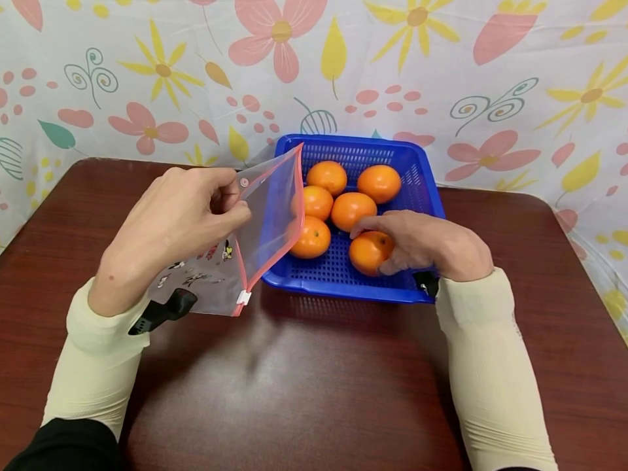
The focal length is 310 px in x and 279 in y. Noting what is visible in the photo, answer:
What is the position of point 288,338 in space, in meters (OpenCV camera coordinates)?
(-0.038, 0.168, 0.454)

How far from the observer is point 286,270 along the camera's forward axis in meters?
0.515

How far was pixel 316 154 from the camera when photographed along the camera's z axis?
1.982ft

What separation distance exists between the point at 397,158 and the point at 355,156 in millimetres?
78

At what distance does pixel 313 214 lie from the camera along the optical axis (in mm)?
537

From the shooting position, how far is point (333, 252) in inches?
21.48

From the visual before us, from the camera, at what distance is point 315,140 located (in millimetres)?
590

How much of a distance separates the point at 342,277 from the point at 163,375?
309mm

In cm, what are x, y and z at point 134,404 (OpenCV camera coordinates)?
(-22.7, 23.9, 36.7)

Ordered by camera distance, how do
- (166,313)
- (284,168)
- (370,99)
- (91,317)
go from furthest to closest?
(370,99)
(284,168)
(166,313)
(91,317)

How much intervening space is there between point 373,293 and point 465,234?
126 millimetres

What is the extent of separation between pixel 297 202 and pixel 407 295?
188 mm

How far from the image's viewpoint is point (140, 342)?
0.287 meters

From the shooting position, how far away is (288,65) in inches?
18.29

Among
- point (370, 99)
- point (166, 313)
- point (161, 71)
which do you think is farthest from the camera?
point (370, 99)

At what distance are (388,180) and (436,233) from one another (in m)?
0.243

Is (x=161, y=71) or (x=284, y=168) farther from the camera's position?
(x=161, y=71)

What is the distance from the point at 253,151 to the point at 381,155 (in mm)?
249

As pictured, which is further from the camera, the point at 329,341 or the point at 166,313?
the point at 329,341

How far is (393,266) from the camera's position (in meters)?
0.423

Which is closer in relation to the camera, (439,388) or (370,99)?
(439,388)

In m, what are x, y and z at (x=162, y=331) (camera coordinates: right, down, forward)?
(-0.224, 0.159, 0.434)

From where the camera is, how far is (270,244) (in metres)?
0.369
